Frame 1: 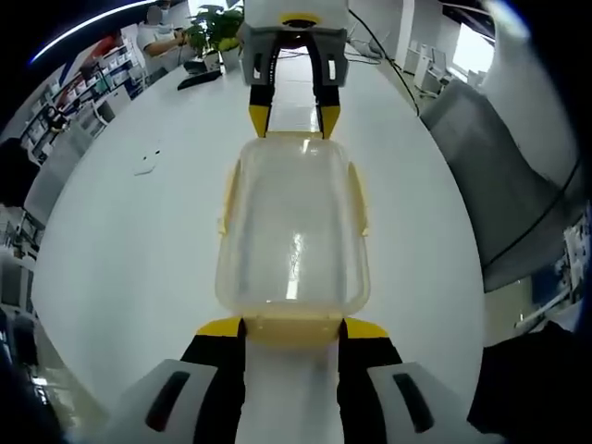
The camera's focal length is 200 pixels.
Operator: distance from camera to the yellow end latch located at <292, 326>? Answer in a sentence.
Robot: It's about 10.8 centimetres away.
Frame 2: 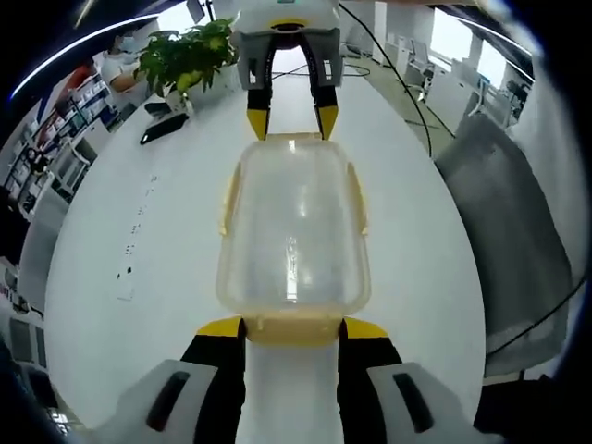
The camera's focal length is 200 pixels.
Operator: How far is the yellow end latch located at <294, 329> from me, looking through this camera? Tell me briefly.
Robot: 10.7 centimetres.
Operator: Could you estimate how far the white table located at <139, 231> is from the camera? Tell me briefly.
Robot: 27.6 centimetres from the camera.
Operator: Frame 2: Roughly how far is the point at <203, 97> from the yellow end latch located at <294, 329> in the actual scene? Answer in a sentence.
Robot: They're about 66.2 centimetres apart.
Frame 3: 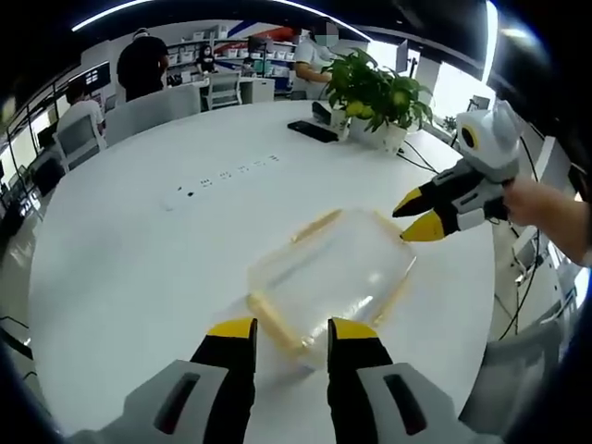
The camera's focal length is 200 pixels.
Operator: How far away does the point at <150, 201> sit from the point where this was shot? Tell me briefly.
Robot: Roughly 29.1 centimetres.
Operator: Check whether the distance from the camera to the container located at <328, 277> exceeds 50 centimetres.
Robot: no
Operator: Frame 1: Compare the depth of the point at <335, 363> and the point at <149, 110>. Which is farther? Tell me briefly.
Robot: The point at <149, 110>, I'd say.
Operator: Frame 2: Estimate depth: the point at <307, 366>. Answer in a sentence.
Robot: That's 17.7 centimetres.
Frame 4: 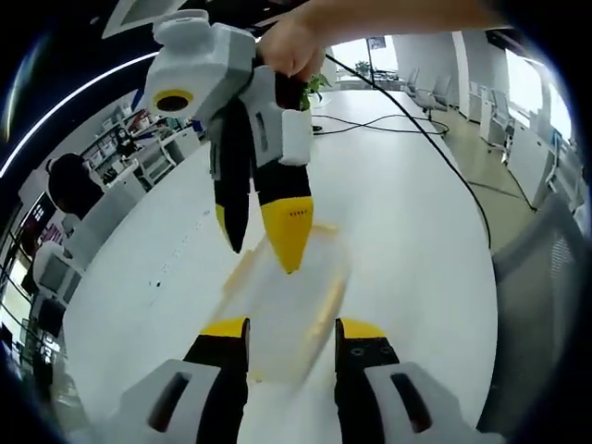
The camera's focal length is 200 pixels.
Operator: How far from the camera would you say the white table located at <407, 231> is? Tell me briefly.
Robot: About 27.2 centimetres.
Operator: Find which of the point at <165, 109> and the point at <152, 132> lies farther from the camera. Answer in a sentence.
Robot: The point at <152, 132> lies farther out.
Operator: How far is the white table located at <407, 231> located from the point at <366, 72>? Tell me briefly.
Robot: Straight line: 409.1 centimetres.
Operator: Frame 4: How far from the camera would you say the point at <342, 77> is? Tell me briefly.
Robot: Somewhere near 258.4 centimetres.
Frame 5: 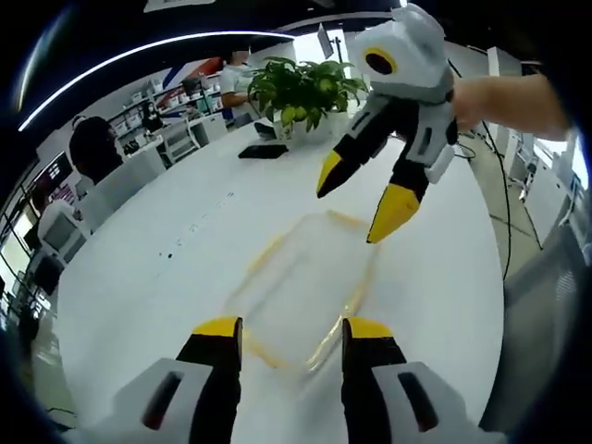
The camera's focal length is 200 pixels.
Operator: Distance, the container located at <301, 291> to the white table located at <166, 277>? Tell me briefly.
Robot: Somewhere around 24.0 centimetres.
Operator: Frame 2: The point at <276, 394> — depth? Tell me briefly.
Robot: 16.1 centimetres.
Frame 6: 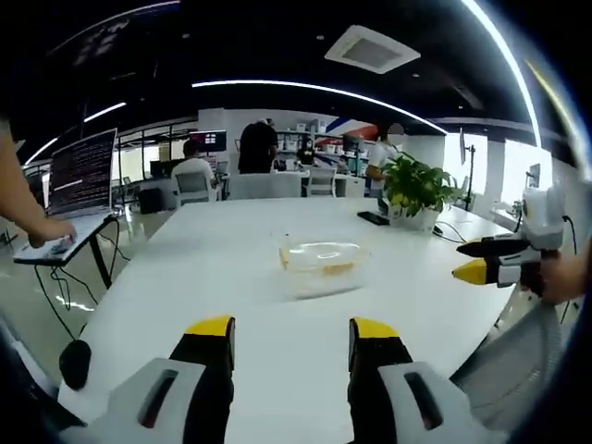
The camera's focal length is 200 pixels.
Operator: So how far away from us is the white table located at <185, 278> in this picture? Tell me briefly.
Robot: Approximately 38.4 centimetres.
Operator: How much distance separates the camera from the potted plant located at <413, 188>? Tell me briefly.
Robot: Roughly 68.1 centimetres from the viewpoint.
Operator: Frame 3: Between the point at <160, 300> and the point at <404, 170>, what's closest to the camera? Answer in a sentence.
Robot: It's the point at <160, 300>.
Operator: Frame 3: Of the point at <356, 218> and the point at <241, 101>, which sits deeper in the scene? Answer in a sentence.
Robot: The point at <241, 101> is farther.
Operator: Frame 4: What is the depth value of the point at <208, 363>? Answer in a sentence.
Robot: I'd say 5.6 centimetres.
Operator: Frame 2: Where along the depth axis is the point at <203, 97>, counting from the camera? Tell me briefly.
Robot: Depth: 46.9 centimetres.
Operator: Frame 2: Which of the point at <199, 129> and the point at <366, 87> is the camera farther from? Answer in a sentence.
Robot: The point at <366, 87> is farther.
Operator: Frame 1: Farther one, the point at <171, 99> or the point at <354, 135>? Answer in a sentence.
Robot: That's the point at <171, 99>.
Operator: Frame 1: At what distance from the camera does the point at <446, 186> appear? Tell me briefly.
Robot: 25.4 centimetres from the camera.
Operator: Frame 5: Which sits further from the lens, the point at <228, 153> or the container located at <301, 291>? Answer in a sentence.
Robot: The point at <228, 153> is more distant.
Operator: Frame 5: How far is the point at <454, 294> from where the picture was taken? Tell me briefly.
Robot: Roughly 18.8 centimetres.
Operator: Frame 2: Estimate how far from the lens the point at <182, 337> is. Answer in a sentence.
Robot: It's roughly 19.5 centimetres from the lens.
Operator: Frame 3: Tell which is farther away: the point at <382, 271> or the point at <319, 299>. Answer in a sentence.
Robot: It's the point at <382, 271>.
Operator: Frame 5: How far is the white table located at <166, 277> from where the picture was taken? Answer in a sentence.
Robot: The camera is 28.9 centimetres from the white table located at <166, 277>.
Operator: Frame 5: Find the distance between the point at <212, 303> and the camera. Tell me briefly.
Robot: Somewhere near 24.6 centimetres.
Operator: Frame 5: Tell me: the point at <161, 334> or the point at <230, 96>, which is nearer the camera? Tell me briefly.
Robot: Going with the point at <161, 334>.
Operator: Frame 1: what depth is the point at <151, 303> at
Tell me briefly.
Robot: About 18.0 centimetres from the camera.
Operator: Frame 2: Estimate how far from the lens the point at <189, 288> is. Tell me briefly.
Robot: 22.7 centimetres or so.
